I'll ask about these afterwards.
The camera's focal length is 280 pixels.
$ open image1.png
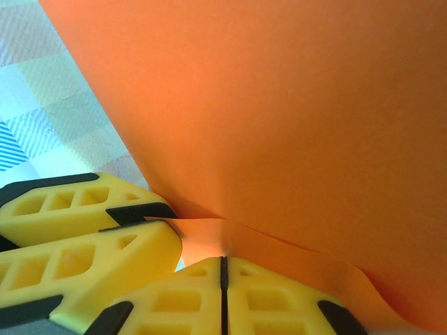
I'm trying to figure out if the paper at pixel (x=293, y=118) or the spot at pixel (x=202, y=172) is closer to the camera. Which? the paper at pixel (x=293, y=118)
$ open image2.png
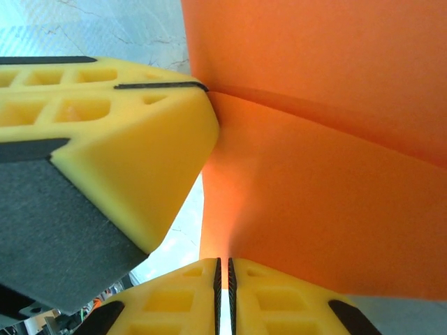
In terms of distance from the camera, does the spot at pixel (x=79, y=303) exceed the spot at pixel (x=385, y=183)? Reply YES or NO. YES
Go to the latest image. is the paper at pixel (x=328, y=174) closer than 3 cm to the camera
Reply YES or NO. NO
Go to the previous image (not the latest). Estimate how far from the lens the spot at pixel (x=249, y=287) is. 6.9 cm
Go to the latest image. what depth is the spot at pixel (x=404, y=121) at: 4.3 cm
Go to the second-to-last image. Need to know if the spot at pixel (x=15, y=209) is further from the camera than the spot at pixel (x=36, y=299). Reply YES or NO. YES
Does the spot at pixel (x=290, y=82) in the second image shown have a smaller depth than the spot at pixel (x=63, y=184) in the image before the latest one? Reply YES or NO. YES
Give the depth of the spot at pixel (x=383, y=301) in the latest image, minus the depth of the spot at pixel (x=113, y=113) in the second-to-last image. -4.2 cm
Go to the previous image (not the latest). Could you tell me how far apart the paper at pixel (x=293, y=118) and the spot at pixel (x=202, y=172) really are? 3.6 cm
